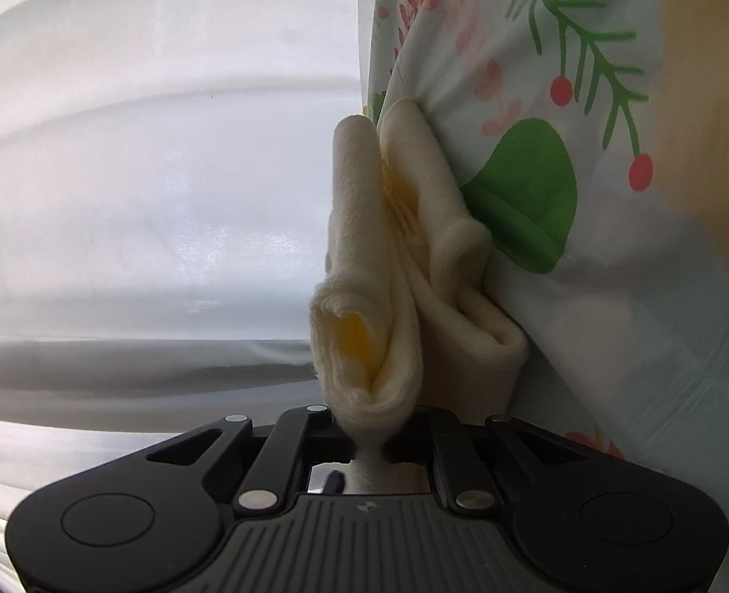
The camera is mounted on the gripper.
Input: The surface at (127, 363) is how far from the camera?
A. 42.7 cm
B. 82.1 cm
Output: A
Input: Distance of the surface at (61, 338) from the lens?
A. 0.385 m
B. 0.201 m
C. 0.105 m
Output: A
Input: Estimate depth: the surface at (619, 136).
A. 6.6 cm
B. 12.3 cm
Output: A
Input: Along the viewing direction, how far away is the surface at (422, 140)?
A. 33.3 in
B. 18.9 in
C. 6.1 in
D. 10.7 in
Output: C
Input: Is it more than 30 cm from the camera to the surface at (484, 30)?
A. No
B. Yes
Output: A
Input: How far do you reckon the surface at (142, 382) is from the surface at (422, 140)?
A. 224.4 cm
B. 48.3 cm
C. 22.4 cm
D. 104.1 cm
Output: B
